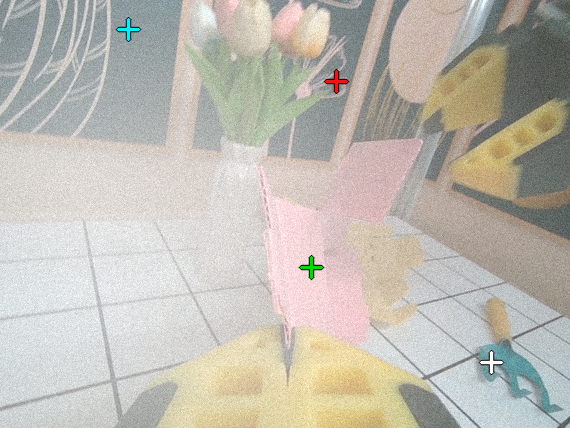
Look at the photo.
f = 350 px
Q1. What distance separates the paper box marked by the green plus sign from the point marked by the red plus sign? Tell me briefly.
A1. Somewhere around 62.8 cm.

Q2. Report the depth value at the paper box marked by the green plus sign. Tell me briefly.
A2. 13.3 cm or so.

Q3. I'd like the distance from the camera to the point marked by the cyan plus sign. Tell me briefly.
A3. Depth: 47.8 cm.

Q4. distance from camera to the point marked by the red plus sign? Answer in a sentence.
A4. I'd estimate 68.6 cm.

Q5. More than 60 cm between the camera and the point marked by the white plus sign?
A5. no

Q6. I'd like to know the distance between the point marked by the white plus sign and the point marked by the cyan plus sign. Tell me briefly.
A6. Roughly 64.1 cm in a straight line.

